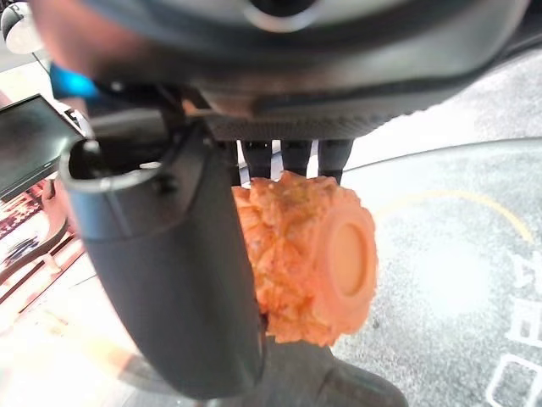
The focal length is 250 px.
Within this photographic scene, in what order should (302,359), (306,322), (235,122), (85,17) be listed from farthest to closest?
(302,359) > (306,322) > (235,122) > (85,17)

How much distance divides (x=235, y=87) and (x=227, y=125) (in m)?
0.02

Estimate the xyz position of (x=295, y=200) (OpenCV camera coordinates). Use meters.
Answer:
(0.010, -0.004, 0.096)

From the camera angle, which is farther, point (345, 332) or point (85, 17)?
point (345, 332)

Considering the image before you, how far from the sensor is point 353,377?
105 mm

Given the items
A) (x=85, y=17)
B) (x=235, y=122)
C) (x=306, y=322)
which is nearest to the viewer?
(x=85, y=17)

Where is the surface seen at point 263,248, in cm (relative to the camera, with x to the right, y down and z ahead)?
(-0.2, 1.3, 8.8)

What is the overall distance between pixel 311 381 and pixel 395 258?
0.248ft

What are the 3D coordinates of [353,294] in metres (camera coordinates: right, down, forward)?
(0.031, 0.031, 0.094)

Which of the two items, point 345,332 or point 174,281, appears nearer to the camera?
point 174,281

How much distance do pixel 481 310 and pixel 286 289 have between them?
78 mm

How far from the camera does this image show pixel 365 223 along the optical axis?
101 mm

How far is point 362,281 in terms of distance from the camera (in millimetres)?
98

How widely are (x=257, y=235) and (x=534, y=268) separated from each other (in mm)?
108

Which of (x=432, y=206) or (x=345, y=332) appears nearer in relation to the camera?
(x=345, y=332)

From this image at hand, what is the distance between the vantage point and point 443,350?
0.10m

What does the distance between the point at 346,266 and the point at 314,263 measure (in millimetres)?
16

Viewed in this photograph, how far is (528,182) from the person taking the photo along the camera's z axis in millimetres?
122

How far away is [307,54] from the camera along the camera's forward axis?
42mm

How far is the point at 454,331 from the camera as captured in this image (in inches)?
3.86

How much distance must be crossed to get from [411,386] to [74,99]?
13.2cm

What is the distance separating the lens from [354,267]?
0.318 feet

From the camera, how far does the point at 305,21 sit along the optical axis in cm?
3.9
